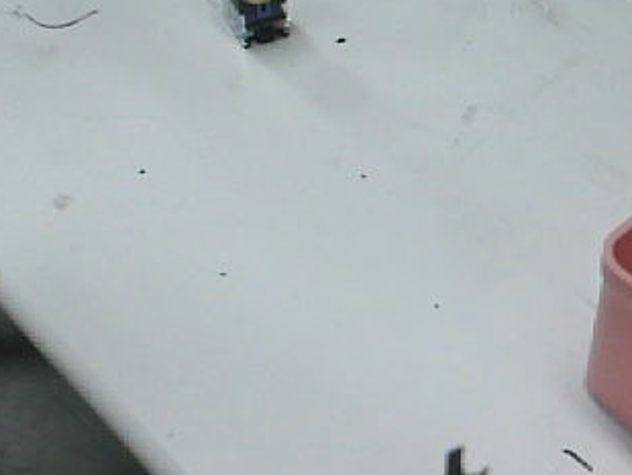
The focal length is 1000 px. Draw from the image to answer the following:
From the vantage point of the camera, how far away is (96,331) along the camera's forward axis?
0.487m

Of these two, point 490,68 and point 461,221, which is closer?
point 461,221

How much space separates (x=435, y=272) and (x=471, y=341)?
4.4 cm

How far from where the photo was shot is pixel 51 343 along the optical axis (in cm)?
48.8

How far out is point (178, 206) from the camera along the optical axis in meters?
0.533

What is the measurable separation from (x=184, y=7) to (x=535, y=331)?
0.300 meters

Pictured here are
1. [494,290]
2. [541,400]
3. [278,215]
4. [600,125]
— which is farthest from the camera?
[600,125]

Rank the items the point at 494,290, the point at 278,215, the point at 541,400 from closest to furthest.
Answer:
the point at 541,400
the point at 494,290
the point at 278,215

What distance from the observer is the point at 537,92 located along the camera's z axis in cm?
58.1

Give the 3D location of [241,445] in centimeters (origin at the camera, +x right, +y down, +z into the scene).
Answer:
(-3.3, 9.3, 44.9)

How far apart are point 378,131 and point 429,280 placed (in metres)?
0.105

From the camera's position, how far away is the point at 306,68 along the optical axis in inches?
23.49

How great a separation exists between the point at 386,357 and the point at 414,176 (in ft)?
0.383

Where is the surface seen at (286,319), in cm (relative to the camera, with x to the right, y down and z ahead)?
(-1.4, 4.0, 48.9)

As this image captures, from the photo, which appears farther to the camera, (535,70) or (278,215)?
(535,70)

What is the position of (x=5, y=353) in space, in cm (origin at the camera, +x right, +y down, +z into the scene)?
(-39.7, 15.1, 134.2)

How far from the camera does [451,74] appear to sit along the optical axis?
592mm

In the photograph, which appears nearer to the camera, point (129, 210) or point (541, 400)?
point (541, 400)

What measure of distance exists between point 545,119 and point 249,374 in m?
0.230

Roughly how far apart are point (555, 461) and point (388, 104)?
0.234 meters

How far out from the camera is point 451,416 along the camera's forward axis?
45.4cm

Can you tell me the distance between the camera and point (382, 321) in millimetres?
487

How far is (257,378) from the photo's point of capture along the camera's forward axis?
1.541 ft
